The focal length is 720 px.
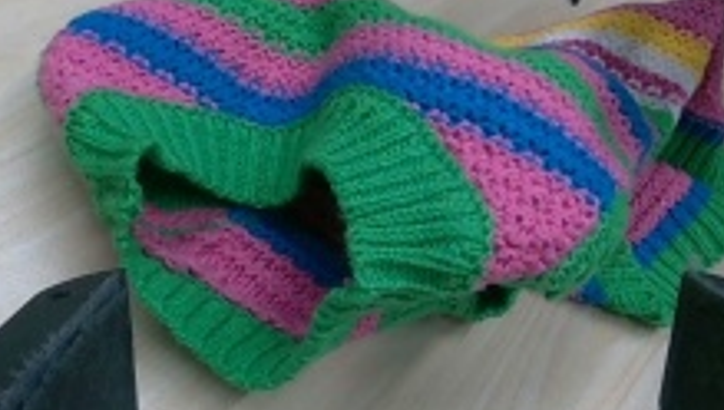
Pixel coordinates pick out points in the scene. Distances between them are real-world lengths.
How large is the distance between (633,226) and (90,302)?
185 millimetres

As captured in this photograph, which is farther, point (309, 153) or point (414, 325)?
point (414, 325)

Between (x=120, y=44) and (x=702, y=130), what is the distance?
0.184m

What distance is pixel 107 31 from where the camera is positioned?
0.170m

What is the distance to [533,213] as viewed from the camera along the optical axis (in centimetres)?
13.0

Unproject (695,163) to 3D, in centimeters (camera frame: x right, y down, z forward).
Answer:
(11.2, -1.3, 24.6)

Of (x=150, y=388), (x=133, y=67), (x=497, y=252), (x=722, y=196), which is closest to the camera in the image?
(x=497, y=252)

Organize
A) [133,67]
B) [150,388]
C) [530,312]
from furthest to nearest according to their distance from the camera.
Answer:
[530,312]
[133,67]
[150,388]

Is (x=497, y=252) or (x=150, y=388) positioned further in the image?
(x=150, y=388)

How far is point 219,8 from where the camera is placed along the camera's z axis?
7.42 inches

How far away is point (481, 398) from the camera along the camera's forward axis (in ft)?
0.568

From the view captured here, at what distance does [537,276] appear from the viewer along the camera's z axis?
13.1cm

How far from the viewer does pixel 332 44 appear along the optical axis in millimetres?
179

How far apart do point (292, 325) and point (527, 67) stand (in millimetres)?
73

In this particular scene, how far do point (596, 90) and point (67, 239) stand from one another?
126 millimetres

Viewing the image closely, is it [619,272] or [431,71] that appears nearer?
[431,71]

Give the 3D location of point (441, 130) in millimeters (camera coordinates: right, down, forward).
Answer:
(15, -14, 137)

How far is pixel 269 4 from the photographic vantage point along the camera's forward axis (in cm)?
19.2

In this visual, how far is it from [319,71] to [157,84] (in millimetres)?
39

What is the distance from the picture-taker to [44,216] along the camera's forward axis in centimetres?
16.4

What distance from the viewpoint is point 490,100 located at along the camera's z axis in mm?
142

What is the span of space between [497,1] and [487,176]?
0.655 feet

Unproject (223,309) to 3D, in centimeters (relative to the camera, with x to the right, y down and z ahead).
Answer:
(-3.0, 2.3, 15.3)
